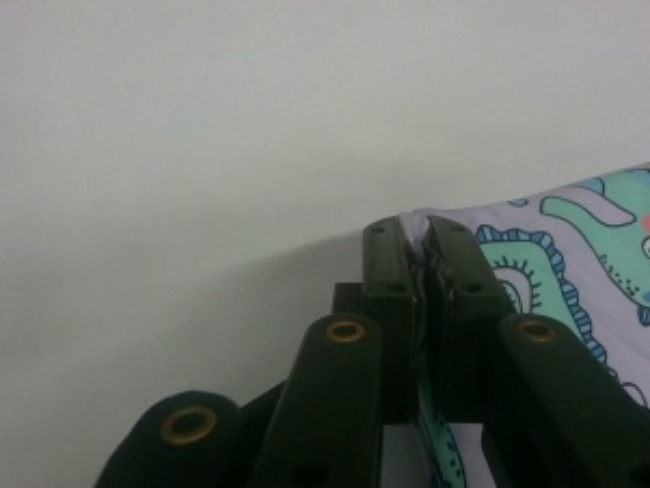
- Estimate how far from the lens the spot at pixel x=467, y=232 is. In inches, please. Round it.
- 4 in
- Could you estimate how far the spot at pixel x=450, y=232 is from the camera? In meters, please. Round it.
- 0.10 m
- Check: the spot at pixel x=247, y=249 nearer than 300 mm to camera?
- yes
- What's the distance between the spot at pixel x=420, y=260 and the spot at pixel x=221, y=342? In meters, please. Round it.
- 0.06 m
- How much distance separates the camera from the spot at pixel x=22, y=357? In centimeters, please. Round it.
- 12 cm
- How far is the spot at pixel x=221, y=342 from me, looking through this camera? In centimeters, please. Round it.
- 13 cm
